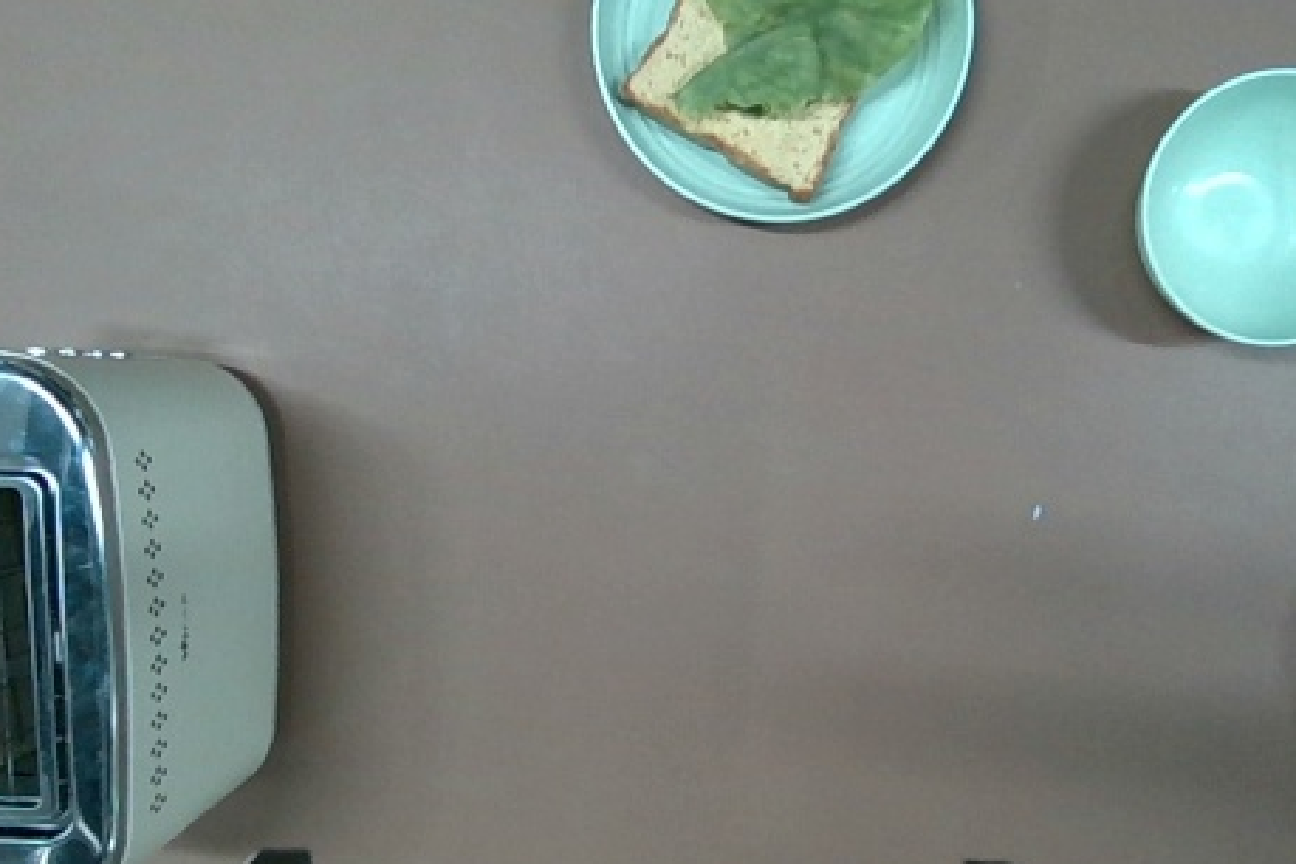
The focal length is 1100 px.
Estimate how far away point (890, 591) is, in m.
0.619
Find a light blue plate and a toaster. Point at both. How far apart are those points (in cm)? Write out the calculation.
Light blue plate: at (896, 125), depth ~ 58.8 cm
Toaster: at (80, 495), depth ~ 46.1 cm
Offset across the image ~ 41.9 cm
Depth offset = 58.8 - 46.1 = 12.7 cm
Distance = sqrt(offset across the image**2 + depth offset**2) = sqrt(41.9**2 + 12.7**2) = 43.8 cm
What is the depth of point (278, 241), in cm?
61.6
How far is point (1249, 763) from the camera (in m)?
0.618
